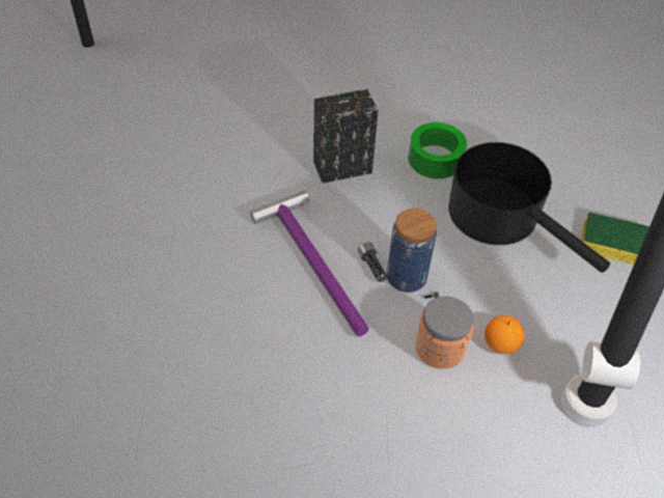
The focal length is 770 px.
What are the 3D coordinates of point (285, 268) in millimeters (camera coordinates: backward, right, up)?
(-1351, -81, -34)

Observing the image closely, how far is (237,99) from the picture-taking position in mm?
1624

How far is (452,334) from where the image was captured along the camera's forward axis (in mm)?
1163

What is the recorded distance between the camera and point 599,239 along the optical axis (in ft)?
4.481

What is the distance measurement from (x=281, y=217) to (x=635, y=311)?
63.4cm

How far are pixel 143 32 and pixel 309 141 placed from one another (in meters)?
0.520

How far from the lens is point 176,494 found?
1095 millimetres

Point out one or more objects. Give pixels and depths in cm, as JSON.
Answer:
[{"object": "box", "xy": [344, 135], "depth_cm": 139.6}, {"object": "hammer", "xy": [311, 254], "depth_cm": 134.0}, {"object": "jar", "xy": [411, 250], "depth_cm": 123.0}]

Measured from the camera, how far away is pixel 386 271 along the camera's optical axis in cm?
135.3

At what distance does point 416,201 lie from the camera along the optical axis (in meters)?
1.456

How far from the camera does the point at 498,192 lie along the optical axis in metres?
1.471

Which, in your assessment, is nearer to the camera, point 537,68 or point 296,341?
point 296,341

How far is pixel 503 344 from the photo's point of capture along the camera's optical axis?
1.217 metres

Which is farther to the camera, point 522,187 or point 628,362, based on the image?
point 522,187

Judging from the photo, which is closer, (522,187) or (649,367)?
(649,367)

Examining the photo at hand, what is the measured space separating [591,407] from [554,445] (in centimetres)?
8.0

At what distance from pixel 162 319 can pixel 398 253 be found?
1.330 ft

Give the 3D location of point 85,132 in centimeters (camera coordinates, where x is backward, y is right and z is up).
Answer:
(-155.0, -49.8, 23.6)
